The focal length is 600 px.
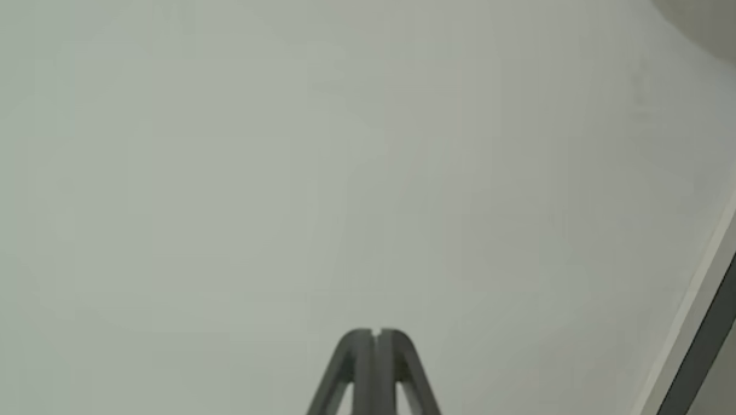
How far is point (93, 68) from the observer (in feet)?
1.723

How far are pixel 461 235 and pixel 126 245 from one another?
33.1 centimetres

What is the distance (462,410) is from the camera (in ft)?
2.203

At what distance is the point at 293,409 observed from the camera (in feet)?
2.145

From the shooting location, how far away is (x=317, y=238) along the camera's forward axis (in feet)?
1.931

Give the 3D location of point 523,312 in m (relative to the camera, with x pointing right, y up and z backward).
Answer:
(0.170, -0.115, -0.633)

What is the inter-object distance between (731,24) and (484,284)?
360mm

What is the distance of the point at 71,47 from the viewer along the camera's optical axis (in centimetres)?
51.8

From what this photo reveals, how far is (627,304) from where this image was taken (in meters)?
0.638

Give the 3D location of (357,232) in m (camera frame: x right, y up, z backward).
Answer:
(-0.013, -0.026, -0.590)

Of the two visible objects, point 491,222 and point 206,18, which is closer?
point 206,18

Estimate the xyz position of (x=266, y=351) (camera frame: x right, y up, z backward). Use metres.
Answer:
(-0.113, -0.157, -0.628)

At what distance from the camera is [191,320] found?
611 mm

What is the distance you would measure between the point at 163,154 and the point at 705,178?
530mm

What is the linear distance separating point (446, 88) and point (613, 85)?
0.156 meters

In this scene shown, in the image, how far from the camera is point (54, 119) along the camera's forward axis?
53.6 cm

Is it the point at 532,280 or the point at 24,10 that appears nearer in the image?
the point at 24,10

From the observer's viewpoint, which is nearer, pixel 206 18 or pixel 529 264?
pixel 206 18

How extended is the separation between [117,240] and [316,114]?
0.229m

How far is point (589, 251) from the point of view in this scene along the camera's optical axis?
0.613m

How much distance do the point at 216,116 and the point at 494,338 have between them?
36.9 cm
